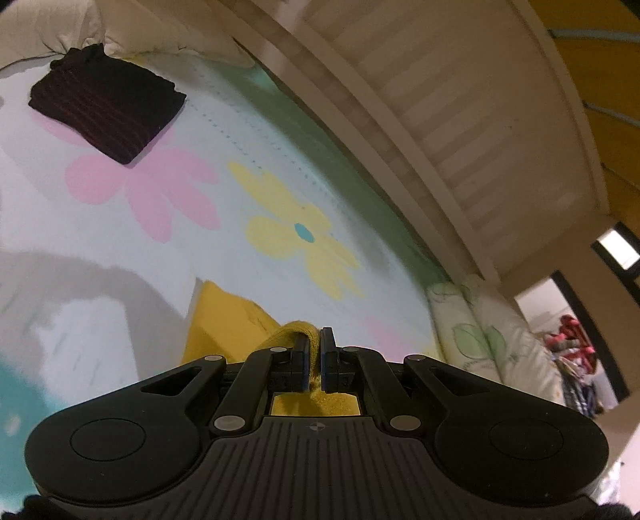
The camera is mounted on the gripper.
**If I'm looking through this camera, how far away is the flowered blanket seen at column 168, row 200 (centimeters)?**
Close to 30.6 cm.

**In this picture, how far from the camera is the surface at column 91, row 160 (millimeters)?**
The camera is 235 mm from the surface at column 91, row 160.

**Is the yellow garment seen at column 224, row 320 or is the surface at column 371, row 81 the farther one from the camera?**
The surface at column 371, row 81 is the more distant one.

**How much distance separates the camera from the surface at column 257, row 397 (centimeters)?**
I'd estimate 7.2 cm.

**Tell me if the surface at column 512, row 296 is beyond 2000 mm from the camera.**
No

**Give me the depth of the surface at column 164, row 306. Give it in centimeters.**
It's about 23.8 cm away.

